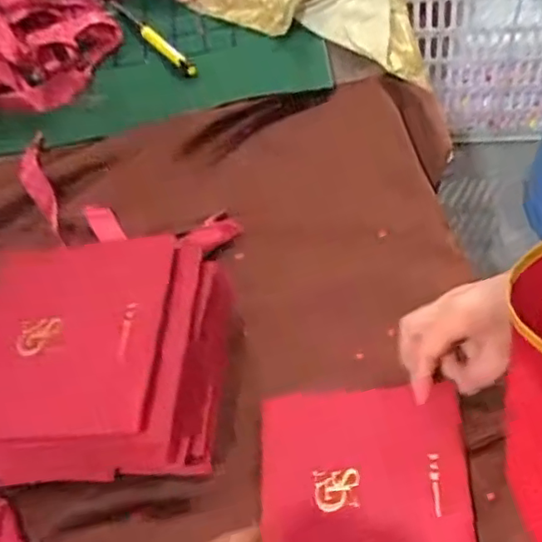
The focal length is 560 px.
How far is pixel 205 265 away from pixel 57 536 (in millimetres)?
209

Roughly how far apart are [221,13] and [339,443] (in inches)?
17.87

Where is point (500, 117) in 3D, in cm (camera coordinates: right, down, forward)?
(46.6, -30.4, 113.0)

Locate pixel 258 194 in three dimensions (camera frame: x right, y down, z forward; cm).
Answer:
(-0.7, -6.9, 58.5)

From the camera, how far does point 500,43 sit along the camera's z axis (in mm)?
972

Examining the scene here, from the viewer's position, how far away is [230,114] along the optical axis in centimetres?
54.8

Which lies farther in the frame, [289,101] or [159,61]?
[159,61]

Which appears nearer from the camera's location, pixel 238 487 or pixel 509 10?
pixel 238 487

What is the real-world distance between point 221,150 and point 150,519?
1.070 ft

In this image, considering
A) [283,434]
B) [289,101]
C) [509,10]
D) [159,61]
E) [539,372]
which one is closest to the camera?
[539,372]

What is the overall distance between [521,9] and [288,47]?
54.1 cm

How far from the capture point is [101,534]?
0.385 metres

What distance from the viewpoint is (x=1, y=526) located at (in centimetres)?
39.6

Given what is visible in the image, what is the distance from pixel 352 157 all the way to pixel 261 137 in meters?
0.095

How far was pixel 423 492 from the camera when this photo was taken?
0.339 metres

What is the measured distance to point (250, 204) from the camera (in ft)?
1.934

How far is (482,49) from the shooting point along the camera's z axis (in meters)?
0.991

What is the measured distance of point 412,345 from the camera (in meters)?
0.368

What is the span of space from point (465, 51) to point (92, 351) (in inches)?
33.36

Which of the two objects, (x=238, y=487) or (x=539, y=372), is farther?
(x=238, y=487)

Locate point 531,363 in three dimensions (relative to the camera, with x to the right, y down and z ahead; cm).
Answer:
(13.8, 4.8, 27.3)

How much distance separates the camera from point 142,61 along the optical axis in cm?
61.5

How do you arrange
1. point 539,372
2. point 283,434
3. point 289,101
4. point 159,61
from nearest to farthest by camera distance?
point 539,372
point 283,434
point 289,101
point 159,61
